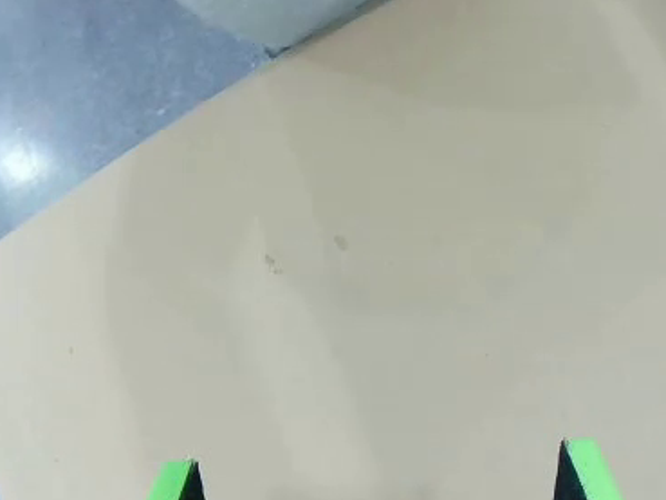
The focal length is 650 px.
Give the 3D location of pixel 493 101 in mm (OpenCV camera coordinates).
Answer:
(129, -119, 506)

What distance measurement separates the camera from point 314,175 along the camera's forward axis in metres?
0.518

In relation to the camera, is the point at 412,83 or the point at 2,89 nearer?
the point at 412,83

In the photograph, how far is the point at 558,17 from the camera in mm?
518

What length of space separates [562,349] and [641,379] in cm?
6.2

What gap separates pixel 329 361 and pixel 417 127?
0.647 feet

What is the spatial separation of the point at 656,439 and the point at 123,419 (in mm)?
399

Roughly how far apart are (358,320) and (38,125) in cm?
156.7

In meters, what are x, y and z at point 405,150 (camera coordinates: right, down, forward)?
(0.057, -0.078, 0.509)

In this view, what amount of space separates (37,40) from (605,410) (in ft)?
6.441

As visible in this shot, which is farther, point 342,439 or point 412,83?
point 412,83

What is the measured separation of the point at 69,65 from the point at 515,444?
1751 mm

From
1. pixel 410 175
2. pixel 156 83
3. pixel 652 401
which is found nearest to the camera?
pixel 652 401

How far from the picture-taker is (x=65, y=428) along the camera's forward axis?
0.496 m

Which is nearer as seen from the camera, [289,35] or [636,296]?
[636,296]

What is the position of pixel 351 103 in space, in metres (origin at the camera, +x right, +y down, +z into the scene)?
(0.015, -0.121, 0.532)

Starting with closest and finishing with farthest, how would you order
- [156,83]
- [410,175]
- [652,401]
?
[652,401]
[410,175]
[156,83]

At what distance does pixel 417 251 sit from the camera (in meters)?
0.481

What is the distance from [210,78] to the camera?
1.637 meters

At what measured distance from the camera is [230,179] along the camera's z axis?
53.4 centimetres

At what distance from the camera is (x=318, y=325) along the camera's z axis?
1.573 feet

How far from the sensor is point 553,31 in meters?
0.514

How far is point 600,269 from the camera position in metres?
0.447
